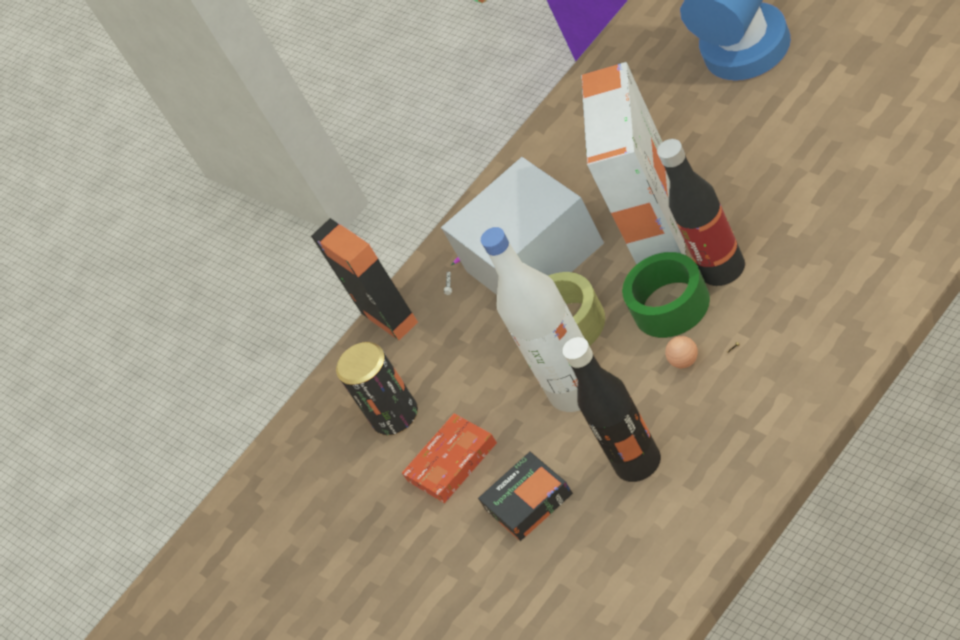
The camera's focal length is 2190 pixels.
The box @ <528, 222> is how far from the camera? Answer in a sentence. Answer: The range from the camera to the box @ <528, 222> is 9.3 feet.
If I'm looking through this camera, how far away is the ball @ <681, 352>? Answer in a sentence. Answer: The camera is separated from the ball @ <681, 352> by 8.8 feet.
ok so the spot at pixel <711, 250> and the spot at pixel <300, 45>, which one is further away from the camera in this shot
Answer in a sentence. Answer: Of the spot at pixel <711, 250> and the spot at pixel <300, 45>, the more remote from the camera is the spot at pixel <300, 45>.
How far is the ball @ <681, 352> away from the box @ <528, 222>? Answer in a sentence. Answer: From the ball @ <681, 352> to the box @ <528, 222> it is 1.0 feet.
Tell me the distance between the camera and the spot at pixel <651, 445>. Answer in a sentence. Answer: The scene depth at the spot at pixel <651, 445> is 8.6 feet.
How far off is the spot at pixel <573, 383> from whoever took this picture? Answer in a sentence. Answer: The distance between the lens and the spot at pixel <573, 383> is 8.9 feet.
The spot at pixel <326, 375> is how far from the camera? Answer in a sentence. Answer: The spot at pixel <326, 375> appears at a camera distance of 9.7 feet.
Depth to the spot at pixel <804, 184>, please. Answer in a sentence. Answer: In camera coordinates, the spot at pixel <804, 184> has a depth of 9.3 feet.
